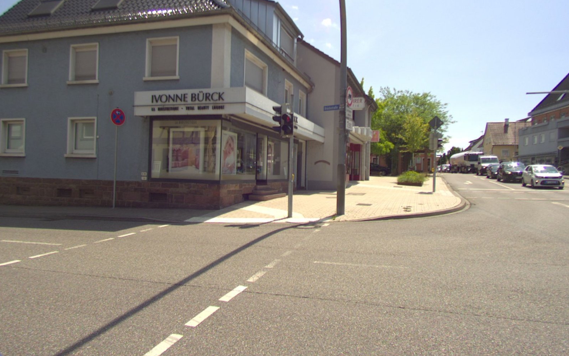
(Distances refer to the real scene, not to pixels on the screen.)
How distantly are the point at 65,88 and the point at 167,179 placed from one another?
217 inches

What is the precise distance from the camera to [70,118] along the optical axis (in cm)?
1292

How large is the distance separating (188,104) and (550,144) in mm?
57997

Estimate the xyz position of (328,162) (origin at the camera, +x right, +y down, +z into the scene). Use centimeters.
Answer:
(250, -84, 2059)

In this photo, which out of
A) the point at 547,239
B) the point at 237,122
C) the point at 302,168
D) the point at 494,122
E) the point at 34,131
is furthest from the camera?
the point at 494,122

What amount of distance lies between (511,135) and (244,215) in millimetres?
77935

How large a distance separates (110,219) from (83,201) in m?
3.52

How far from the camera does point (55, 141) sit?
1308 centimetres

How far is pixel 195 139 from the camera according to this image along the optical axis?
12438mm

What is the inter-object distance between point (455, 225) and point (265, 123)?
755 centimetres

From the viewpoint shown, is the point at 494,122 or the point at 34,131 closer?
the point at 34,131

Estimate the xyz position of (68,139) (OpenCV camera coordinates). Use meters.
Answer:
(-8.17, -1.41, 12.98)

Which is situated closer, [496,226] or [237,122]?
[496,226]

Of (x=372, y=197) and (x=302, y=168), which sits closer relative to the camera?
(x=372, y=197)

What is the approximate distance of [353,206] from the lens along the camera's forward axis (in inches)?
494

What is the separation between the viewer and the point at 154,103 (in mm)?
11526

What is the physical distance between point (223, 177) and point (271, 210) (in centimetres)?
200

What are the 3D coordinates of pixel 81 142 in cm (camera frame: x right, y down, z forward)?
(-774, -132, 1311)

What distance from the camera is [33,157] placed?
13326 mm

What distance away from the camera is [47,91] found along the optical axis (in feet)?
43.2

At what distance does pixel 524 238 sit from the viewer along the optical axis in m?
7.70

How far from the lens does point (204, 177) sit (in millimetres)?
11894

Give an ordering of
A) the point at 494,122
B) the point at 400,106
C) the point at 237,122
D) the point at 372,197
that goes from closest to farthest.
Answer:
1. the point at 237,122
2. the point at 372,197
3. the point at 400,106
4. the point at 494,122
